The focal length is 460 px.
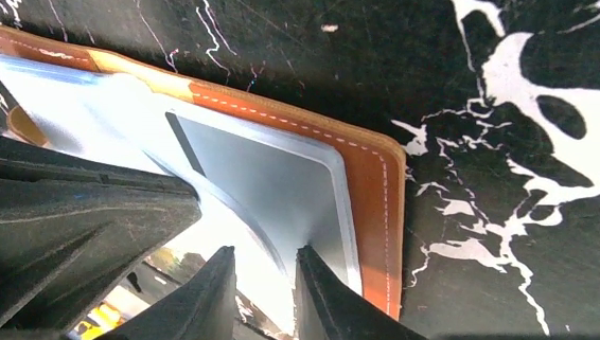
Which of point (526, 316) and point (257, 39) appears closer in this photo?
point (257, 39)

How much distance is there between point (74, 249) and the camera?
5.47 inches

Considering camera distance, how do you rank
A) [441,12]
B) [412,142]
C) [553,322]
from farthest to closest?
[553,322] > [412,142] > [441,12]

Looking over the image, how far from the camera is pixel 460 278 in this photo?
129 mm

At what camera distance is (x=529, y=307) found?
122mm

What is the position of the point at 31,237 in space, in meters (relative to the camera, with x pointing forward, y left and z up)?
(0.130, 0.080, -0.020)

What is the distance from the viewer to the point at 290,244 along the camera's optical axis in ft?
0.520

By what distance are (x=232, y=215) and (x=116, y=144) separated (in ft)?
0.162

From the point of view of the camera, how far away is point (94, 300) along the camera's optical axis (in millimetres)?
152

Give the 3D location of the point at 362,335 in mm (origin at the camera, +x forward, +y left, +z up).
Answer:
(76, -10, -28)

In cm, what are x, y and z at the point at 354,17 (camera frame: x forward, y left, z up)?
(8.5, -1.0, 2.7)

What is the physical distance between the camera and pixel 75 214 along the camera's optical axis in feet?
0.441

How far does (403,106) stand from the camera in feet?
0.309

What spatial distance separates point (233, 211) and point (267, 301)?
0.091m

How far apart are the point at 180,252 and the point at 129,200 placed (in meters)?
0.118

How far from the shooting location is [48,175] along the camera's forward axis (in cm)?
13.3

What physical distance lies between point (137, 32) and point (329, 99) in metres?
0.058

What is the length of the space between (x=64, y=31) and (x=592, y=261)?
0.156m

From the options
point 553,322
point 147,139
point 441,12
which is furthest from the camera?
point 147,139

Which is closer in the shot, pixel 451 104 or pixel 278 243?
pixel 451 104

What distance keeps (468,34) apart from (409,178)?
4.0cm

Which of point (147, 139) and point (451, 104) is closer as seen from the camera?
point (451, 104)

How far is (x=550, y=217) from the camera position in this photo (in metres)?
0.096
